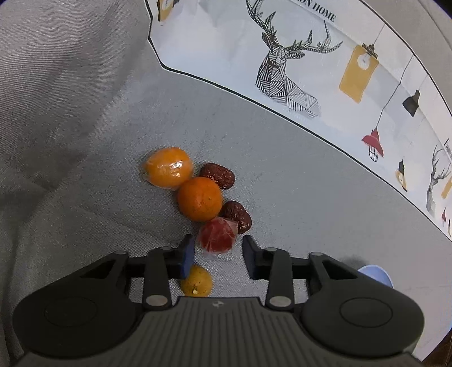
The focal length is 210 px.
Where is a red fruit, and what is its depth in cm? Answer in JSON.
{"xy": [217, 236], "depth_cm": 16.7}
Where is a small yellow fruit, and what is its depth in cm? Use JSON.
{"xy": [197, 284], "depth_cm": 15.0}
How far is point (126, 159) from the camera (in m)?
0.188
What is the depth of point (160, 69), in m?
0.236
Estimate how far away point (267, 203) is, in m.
0.225
